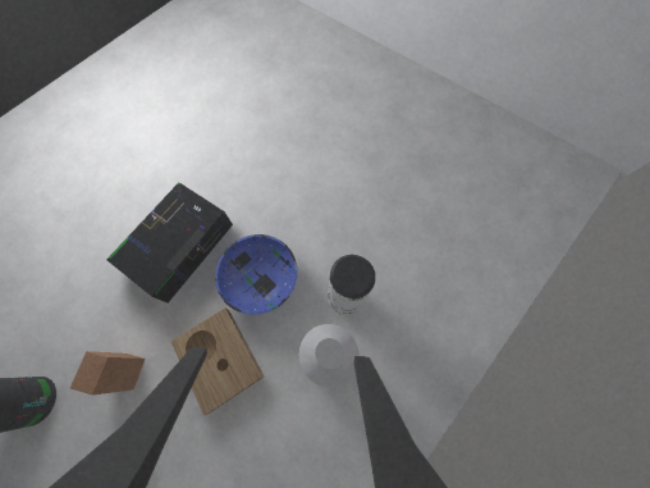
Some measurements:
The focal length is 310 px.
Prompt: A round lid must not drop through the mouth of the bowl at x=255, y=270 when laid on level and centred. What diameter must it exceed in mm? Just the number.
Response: 118

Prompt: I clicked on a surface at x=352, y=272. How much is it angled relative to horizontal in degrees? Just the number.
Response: 0

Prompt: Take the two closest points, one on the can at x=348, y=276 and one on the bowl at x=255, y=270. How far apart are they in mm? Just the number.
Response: 49

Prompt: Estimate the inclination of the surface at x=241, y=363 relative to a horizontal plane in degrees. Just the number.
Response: 0

